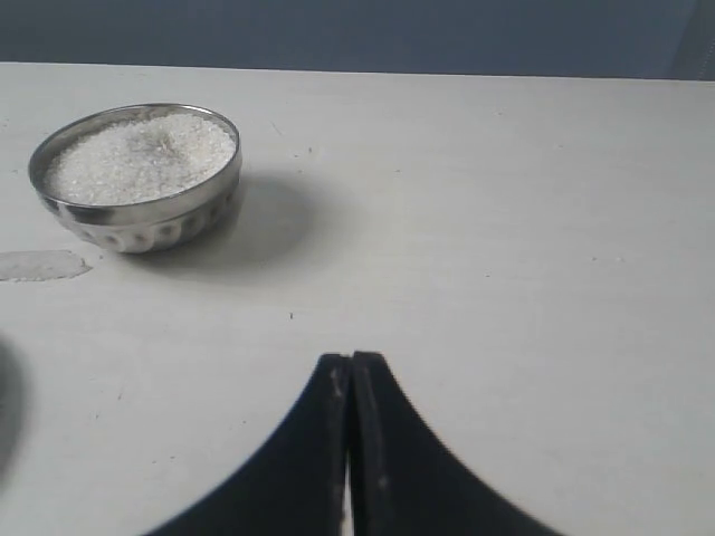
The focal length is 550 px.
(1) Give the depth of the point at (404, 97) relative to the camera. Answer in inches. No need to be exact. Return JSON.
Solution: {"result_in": 24}
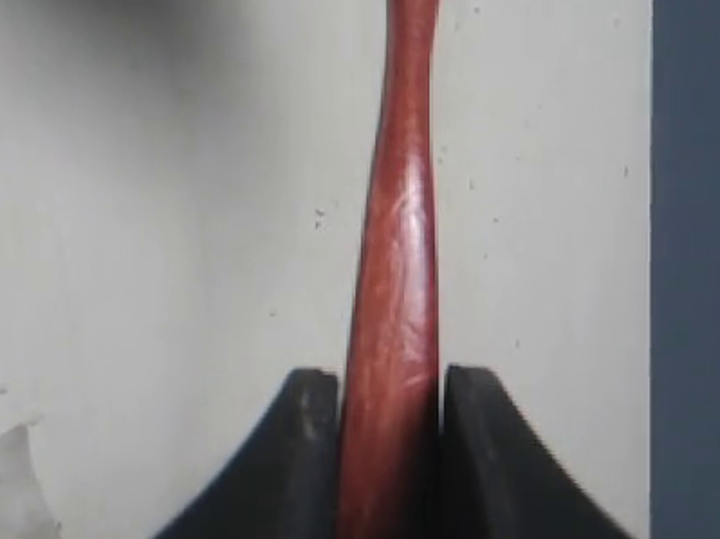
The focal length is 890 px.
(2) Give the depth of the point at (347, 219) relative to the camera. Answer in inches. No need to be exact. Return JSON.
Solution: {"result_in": 12}
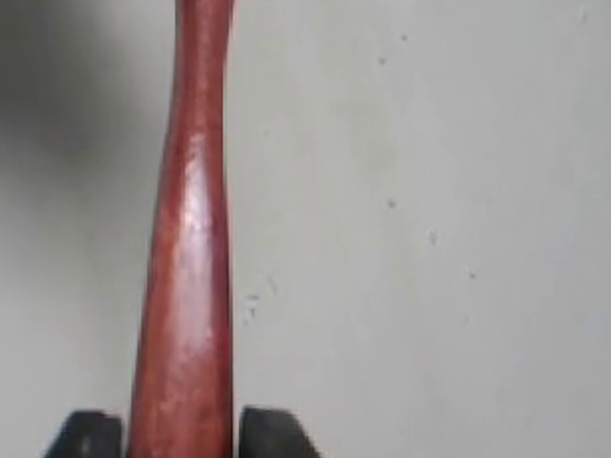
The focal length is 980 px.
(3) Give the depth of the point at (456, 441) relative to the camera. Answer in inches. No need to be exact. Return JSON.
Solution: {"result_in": 14}
